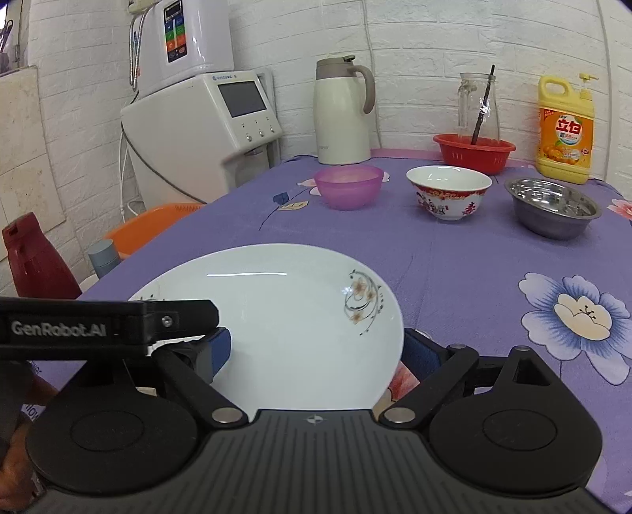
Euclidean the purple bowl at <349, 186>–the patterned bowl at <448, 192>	13 centimetres
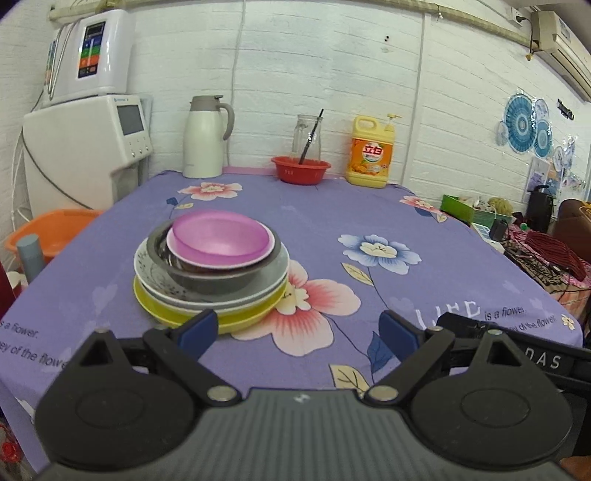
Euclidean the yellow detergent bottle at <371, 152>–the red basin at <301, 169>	26 centimetres
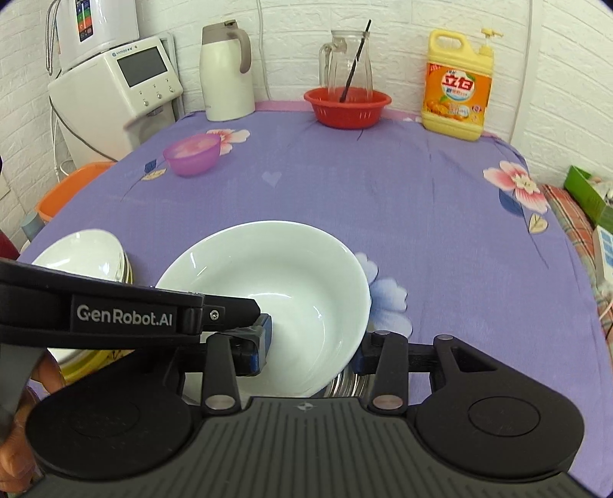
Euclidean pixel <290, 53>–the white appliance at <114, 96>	47 centimetres
